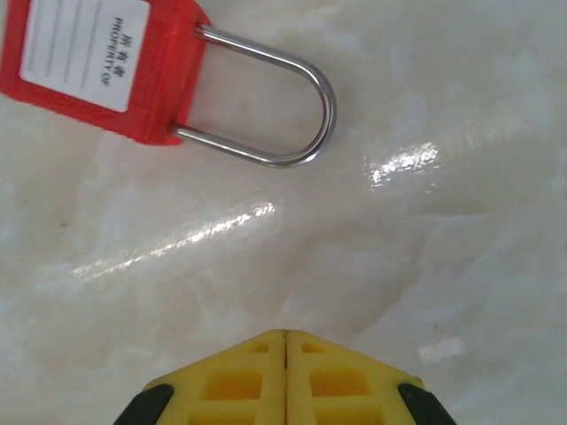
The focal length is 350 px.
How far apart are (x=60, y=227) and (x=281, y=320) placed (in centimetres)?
8.1

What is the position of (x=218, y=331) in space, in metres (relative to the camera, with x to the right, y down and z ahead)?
(-0.022, 0.039, 0.118)

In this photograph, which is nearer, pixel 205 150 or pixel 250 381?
pixel 250 381

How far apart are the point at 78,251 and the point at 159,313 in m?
0.035

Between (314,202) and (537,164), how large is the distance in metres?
0.064

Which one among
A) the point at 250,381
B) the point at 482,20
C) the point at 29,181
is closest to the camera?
the point at 250,381

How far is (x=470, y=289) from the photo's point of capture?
0.350ft

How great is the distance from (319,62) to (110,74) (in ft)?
0.185

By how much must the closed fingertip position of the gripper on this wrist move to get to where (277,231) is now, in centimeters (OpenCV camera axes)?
(-0.3, -3.0, 1.7)

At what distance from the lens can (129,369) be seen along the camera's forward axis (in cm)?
12.4

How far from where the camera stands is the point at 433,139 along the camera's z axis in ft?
0.330

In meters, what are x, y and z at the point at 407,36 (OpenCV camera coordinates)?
(0.035, -0.050, 0.097)

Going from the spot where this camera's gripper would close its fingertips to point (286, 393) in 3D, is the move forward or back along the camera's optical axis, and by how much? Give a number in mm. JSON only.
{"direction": "back", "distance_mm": 31}

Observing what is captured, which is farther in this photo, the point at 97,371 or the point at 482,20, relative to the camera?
the point at 97,371

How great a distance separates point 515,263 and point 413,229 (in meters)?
0.032

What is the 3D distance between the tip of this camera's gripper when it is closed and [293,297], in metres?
0.022

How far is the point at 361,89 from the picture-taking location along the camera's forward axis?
0.330ft

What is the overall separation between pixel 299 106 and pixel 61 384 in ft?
0.433

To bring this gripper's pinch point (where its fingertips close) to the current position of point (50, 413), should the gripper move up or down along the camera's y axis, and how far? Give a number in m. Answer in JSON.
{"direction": "down", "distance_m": 0.040}

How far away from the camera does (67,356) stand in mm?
126

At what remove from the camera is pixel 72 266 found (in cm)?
12.0

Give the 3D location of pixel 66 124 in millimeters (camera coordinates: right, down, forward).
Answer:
(-70, -30, 112)

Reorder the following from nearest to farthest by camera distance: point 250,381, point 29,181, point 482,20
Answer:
point 250,381
point 482,20
point 29,181

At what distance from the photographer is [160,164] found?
0.363 ft

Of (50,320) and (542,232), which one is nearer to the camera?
(542,232)

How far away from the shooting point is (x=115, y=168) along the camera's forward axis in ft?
0.369

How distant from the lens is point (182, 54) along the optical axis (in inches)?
3.64
